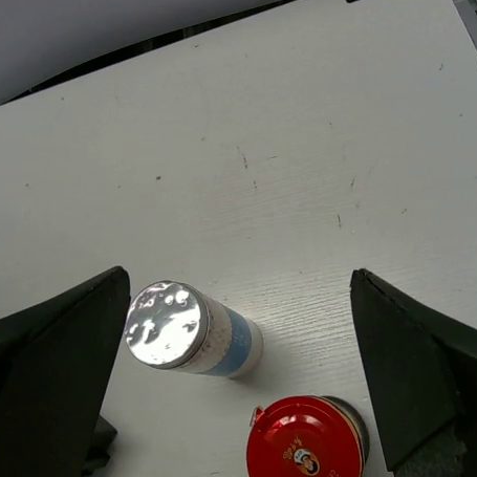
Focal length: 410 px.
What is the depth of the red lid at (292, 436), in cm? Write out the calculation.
Real size ~ 6.1 cm
Opposite edges: (250, 436), (355, 436)
Size in pixels = 355 - 250 = 105 px
Distance = focal length * real size / size in pixels = 410 * 6.1 / 105 = 23.8 cm
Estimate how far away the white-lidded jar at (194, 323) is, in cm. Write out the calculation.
Real size ~ 5.7 cm
Opposite edges: (189, 372), (199, 291)
Size in pixels = sqrt((199 - 189)**2 + (372 - 291)**2) = 82 px
Distance = focal length * real size / size in pixels = 410 * 5.7 / 82 = 28.5 cm
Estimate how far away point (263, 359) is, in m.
0.391
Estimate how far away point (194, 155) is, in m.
0.501
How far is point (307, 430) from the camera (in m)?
0.232
